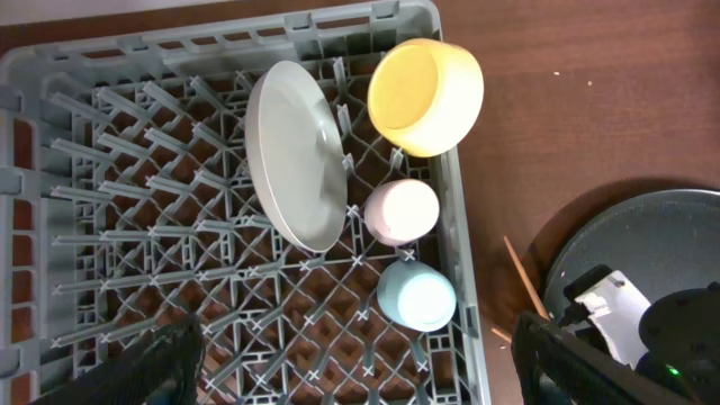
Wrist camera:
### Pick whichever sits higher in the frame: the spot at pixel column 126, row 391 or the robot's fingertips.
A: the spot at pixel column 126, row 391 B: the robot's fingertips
B: the robot's fingertips

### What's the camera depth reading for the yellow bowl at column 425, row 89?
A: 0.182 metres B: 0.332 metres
B: 0.332 metres

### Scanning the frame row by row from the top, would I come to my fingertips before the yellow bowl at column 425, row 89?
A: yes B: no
B: no

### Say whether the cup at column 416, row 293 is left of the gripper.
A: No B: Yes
A: No

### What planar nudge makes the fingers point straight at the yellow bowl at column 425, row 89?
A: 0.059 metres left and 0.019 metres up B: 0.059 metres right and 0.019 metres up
B: 0.059 metres right and 0.019 metres up

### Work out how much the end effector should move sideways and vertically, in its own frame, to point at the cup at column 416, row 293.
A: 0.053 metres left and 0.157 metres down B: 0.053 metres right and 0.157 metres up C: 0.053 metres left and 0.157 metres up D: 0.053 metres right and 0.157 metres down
D: 0.053 metres right and 0.157 metres down

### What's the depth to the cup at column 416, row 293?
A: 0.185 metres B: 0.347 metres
B: 0.347 metres

